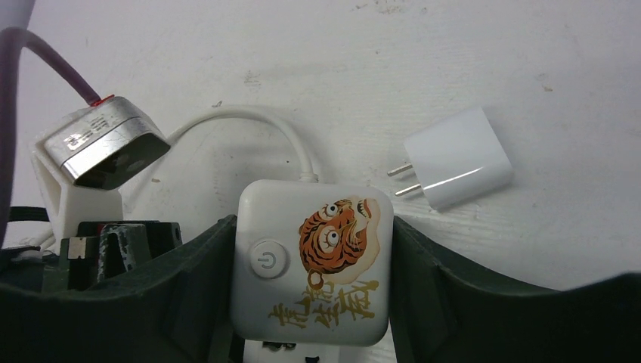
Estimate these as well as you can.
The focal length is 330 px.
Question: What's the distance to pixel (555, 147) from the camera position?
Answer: Its depth is about 0.166 m.

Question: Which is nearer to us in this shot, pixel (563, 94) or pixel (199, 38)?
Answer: Pixel (563, 94) is nearer.

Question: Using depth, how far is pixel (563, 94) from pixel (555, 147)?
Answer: I'd say 0.028 m.

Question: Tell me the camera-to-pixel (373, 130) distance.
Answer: Looks like 0.214 m.

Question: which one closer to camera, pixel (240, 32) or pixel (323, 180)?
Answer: Pixel (323, 180) is in front.

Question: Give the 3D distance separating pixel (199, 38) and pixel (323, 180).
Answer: I'd say 0.202 m.

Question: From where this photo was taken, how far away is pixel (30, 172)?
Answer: 0.416 m or so.

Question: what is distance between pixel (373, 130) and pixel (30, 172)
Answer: Approximately 0.453 m.

